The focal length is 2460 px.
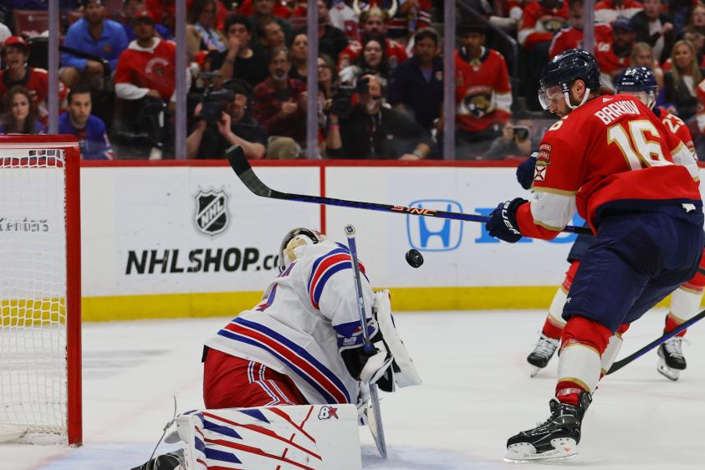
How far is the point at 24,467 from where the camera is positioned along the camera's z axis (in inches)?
240

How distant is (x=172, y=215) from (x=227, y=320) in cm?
59

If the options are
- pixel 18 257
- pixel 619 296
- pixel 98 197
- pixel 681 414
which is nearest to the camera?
pixel 619 296

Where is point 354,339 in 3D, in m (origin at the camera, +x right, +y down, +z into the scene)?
(0.00, 0.24, 5.78)

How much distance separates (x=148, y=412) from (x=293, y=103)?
5589 millimetres

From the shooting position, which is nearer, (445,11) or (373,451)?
(373,451)

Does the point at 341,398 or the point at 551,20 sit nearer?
the point at 341,398

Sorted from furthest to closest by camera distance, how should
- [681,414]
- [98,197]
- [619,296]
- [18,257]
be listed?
[98,197]
[18,257]
[681,414]
[619,296]

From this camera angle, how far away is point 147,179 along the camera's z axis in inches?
482

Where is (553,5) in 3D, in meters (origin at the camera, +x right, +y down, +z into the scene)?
(1.13, -1.29, 13.83)

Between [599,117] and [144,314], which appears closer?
[599,117]

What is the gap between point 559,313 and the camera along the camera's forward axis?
29.7 ft

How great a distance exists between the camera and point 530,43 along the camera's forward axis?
1395 cm

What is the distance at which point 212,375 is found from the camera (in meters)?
6.08

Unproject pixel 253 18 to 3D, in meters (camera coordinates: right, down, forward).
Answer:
(-0.54, -1.17, 13.38)

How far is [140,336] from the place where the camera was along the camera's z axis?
11213 mm

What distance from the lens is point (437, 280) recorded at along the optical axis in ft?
42.9

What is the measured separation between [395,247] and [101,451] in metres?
6.52

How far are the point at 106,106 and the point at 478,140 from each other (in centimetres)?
212

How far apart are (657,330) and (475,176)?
1.86m

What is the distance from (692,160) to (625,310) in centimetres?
169

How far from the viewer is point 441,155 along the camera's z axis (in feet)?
44.1

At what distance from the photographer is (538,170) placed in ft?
20.7
